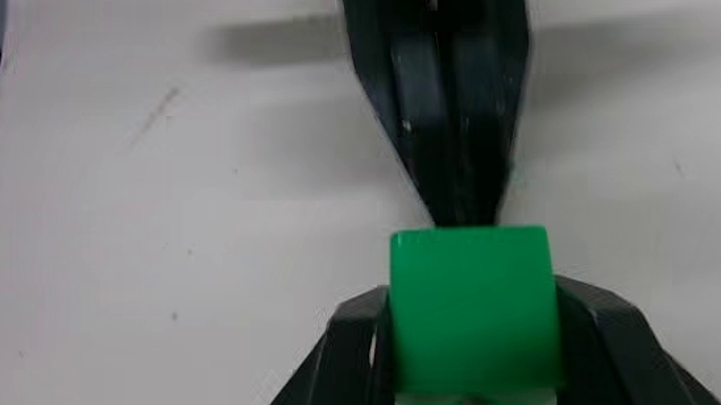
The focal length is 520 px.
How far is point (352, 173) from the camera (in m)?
0.122
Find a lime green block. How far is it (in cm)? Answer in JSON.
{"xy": [473, 296], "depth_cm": 8.2}
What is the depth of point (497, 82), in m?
0.098
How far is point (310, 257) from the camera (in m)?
0.115
